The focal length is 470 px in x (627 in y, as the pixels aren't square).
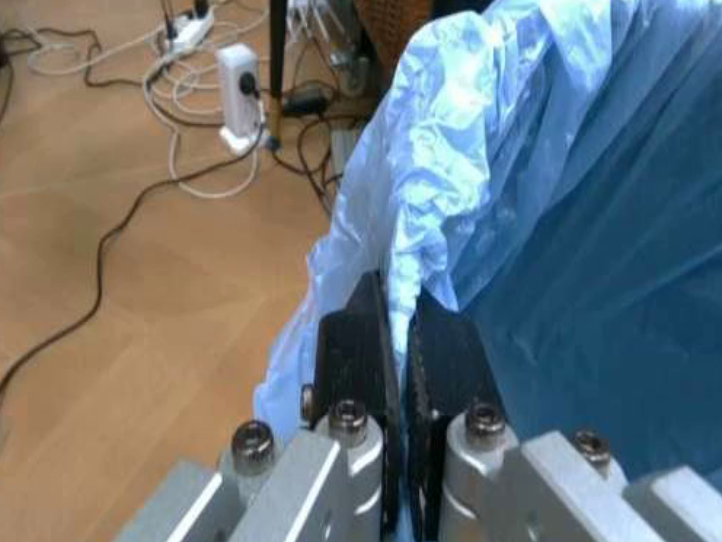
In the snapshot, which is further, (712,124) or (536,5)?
(712,124)

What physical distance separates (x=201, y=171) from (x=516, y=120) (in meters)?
0.976

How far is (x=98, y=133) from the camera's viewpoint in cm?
110.3

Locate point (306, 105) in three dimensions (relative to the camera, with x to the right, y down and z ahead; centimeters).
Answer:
(-13.3, -30.4, 117.2)

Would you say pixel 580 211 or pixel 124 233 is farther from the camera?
pixel 124 233

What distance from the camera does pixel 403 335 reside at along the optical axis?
9.7cm

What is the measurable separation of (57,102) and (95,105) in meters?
0.103

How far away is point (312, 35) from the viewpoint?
142.6cm

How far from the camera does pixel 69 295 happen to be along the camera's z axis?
2.562 feet

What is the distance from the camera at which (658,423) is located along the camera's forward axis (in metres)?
0.206

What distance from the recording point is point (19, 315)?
29.51 inches

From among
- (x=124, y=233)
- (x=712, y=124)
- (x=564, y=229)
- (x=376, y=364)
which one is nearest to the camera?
(x=376, y=364)

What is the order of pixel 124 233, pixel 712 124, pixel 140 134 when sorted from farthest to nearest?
pixel 140 134, pixel 124 233, pixel 712 124

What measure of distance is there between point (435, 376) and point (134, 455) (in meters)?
0.635

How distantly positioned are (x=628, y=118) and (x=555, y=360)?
91mm

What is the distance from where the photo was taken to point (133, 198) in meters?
0.954

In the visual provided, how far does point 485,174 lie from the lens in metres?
0.113

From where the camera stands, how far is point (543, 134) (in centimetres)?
14.2

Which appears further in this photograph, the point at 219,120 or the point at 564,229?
the point at 219,120

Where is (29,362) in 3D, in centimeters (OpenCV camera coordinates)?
(-50.2, 10.3, 69.4)

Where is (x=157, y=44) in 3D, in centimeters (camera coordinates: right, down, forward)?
(-59.9, -50.0, 139.7)

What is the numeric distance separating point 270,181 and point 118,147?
0.369 metres

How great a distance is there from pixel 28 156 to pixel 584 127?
1.208m
